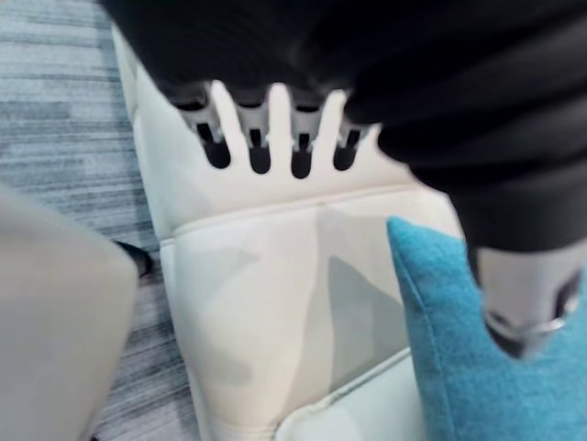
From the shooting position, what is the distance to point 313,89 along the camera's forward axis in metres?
0.074

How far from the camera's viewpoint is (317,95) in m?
0.082

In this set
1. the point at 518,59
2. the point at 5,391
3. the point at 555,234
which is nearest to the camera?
the point at 518,59

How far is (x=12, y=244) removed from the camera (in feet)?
0.361

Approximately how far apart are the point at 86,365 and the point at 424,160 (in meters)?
0.159

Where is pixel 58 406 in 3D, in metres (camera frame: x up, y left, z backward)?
(-0.070, 0.095, -0.109)

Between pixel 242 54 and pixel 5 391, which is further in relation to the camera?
pixel 5 391

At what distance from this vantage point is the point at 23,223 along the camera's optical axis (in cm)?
11.4

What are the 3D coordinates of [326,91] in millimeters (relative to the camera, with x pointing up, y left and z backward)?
(32, -6, -65)

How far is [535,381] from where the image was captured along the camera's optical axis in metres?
0.136

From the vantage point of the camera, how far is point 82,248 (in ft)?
0.518

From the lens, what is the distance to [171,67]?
6.6 centimetres

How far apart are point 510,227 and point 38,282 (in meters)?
0.159

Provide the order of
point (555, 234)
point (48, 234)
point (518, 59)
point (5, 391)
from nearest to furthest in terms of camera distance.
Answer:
point (518, 59), point (555, 234), point (5, 391), point (48, 234)

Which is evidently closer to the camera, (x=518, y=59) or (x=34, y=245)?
(x=518, y=59)

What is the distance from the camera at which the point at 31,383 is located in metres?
0.100

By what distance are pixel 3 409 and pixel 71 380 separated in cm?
2.6

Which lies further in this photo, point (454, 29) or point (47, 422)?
point (47, 422)

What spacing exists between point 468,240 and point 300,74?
0.058 meters

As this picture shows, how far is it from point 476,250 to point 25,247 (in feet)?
0.517

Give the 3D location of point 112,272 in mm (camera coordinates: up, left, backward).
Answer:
(-29, 129, -193)

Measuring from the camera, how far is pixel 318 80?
62 mm

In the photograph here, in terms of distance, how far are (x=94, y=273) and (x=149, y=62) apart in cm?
15.0
